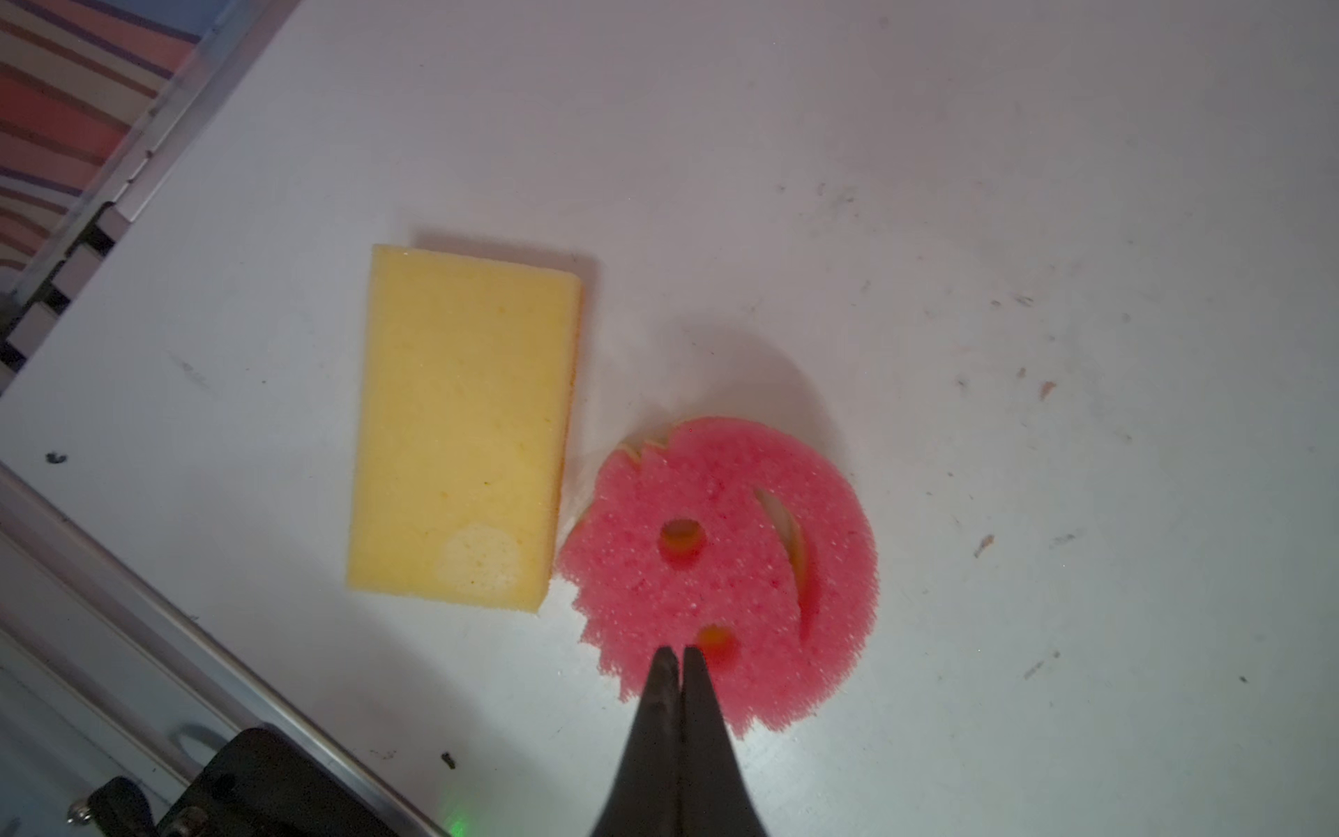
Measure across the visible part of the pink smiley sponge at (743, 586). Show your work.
Physical size ≈ 10.3 cm
Edges: (588, 507), (863, 648)
Size in the image = √((863 − 588)² + (648 − 507)²) = 309 px
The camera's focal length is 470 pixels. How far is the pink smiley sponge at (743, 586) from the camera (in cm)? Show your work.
Depth = focal length × physical size ÷ size in the image = 470 × 10.3 ÷ 309 = 15.7 cm
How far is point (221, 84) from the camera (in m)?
0.172
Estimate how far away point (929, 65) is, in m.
0.177
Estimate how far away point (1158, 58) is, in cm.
17.9
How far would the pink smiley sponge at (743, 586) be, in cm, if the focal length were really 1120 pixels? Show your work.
Depth = focal length × physical size ÷ size in the image = 1120 × 10.3 ÷ 309 = 37.3 cm
